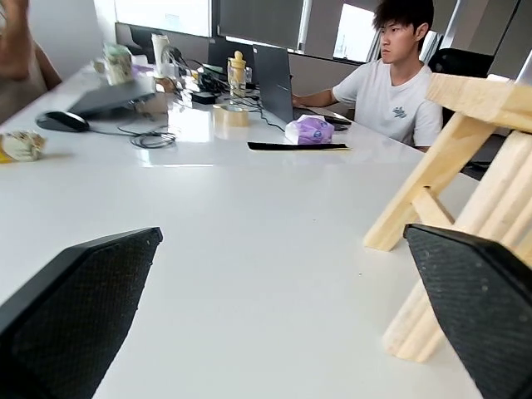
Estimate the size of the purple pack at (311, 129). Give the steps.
Actual size ≈ 14.5 cm
Edge pixels: (284, 129), (333, 129)
Size in pixels = 333 − 284 = 49 px
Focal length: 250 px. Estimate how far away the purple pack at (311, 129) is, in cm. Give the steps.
Depth = focal length × actual size ÷ size in pixels = 250 × 14.5 ÷ 49 = 74.0 cm
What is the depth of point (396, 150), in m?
0.83
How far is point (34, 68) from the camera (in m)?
0.84
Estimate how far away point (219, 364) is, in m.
0.21
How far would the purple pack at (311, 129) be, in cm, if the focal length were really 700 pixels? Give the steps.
Depth = focal length × actual size ÷ size in pixels = 700 × 14.5 ÷ 49 = 207.1 cm
